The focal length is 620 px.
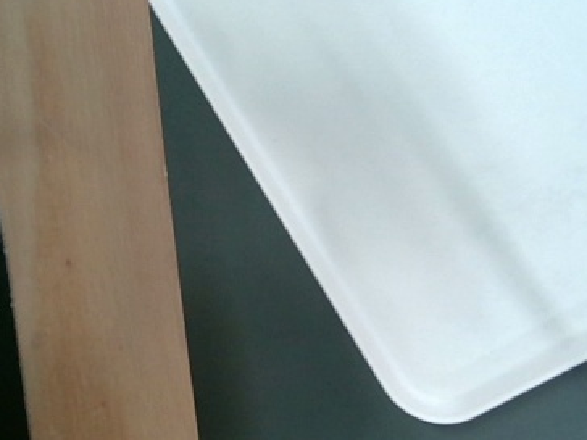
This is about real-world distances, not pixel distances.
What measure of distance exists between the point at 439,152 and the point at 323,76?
79mm

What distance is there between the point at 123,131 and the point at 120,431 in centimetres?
9.3

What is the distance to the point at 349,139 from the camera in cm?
34.7

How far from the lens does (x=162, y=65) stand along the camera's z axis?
1.315 ft

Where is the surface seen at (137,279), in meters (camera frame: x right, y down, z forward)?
(-0.049, 0.019, 0.195)

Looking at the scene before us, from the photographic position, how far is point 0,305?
10.5 cm

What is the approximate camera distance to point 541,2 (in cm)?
30.2

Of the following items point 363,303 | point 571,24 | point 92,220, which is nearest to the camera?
point 92,220

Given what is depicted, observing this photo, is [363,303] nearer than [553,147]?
No

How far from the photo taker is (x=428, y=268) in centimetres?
33.0

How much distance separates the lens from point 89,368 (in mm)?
169

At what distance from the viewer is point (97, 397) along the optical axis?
0.555 ft

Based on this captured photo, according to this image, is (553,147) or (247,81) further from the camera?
(247,81)

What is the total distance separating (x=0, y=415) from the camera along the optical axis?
3.97 inches

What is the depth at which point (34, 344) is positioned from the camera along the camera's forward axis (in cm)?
15.3

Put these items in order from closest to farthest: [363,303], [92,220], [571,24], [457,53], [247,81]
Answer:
[92,220] < [571,24] < [457,53] < [363,303] < [247,81]

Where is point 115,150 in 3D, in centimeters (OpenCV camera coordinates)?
(-5.5, -2.1, 19.6)

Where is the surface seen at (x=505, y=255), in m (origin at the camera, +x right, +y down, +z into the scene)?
(0.108, 0.018, 0.313)

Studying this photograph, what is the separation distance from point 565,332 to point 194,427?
193 millimetres

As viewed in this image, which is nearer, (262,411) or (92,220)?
(92,220)

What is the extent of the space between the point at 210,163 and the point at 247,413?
159mm

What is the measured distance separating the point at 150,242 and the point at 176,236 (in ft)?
0.664

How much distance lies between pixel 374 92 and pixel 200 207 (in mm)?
131
